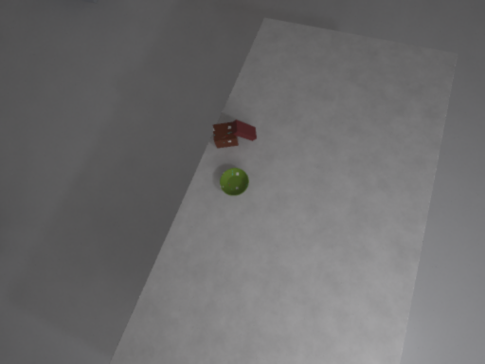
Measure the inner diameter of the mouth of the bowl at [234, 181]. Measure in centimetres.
9.9 centimeters
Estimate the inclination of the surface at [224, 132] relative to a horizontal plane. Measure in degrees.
0 degrees
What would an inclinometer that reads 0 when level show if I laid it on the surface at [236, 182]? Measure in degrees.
1 degree
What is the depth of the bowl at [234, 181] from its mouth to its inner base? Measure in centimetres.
2.1 centimeters
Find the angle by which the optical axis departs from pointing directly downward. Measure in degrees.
19 degrees
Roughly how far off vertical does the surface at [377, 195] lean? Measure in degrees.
90 degrees
